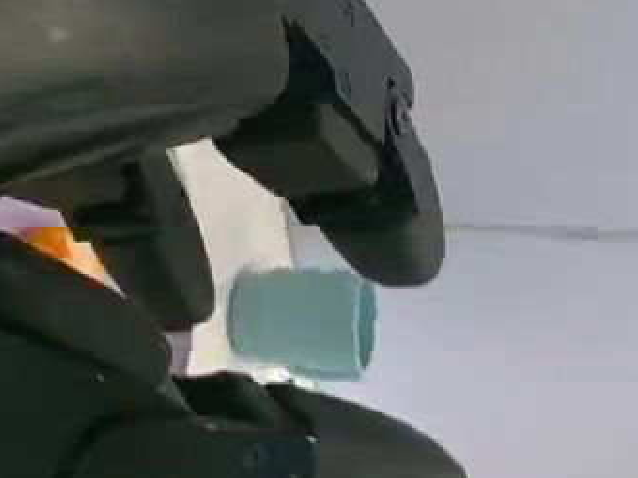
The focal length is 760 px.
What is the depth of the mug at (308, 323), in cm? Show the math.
True size: about 11.0 cm
Edges: (228, 323), (376, 323)
Apparent size = 376 - 228 = 148 px
Distance = focal length * true size / apparent size = 760 * 11.0 / 148 = 56.5 cm
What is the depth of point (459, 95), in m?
0.534
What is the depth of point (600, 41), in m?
0.478
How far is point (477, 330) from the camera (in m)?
0.650
